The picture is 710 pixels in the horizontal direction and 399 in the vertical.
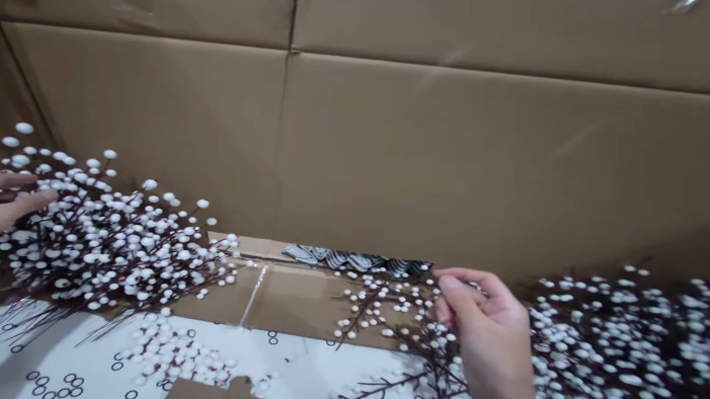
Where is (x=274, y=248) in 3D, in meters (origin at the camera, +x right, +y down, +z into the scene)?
(-0.171, 0.138, 0.642)

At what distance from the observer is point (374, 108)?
1.373 feet

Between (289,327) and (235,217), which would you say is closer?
(289,327)

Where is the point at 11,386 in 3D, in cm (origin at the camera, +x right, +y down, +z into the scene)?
(-40.9, 29.7, 27.8)

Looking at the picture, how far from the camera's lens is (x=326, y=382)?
15.22 inches

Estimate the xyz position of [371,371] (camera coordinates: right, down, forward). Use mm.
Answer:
(23, 315, 419)

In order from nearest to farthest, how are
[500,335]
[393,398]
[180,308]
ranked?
1. [500,335]
2. [393,398]
3. [180,308]

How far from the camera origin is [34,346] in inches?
12.80

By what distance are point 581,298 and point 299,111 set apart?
547mm

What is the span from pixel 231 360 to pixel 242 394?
61 mm

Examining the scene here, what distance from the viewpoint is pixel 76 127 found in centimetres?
40.7

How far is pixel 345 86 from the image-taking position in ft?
1.290

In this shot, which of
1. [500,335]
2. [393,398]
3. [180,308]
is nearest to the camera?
[500,335]

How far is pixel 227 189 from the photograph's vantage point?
1.561ft

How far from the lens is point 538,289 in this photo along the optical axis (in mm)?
617

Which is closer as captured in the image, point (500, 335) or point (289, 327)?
point (500, 335)

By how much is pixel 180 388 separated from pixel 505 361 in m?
0.358

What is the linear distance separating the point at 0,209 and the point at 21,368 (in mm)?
299

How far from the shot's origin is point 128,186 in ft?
1.518

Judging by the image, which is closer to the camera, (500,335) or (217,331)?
(500,335)

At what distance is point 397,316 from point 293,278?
193 mm

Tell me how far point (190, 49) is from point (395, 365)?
0.592 meters

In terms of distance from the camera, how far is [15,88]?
35.6 centimetres
